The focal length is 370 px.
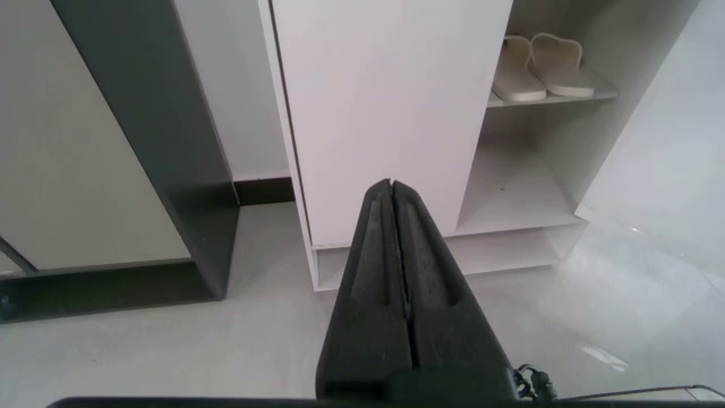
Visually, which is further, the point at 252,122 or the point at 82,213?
the point at 252,122

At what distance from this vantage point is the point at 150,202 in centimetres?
51.9

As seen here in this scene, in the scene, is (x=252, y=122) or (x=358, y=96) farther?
(x=252, y=122)

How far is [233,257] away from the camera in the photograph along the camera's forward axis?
79.0 centimetres

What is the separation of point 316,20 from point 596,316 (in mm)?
708

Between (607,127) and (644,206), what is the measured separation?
0.139 m

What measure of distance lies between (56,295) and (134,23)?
1.665ft

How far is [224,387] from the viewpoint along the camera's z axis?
0.632m

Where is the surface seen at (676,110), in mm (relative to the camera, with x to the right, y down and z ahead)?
(420, -131, 485)

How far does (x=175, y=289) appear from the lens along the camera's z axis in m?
0.670

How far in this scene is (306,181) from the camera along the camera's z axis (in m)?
0.530

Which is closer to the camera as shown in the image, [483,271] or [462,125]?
[462,125]

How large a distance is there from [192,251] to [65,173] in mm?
201

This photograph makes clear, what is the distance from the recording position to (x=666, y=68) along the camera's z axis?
470mm

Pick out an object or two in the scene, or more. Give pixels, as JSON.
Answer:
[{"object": "shelf", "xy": [556, 101]}]

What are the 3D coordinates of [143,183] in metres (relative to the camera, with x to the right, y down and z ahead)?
(-0.294, -0.035, 0.494)

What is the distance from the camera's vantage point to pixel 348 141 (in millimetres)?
486

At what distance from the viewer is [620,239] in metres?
0.807
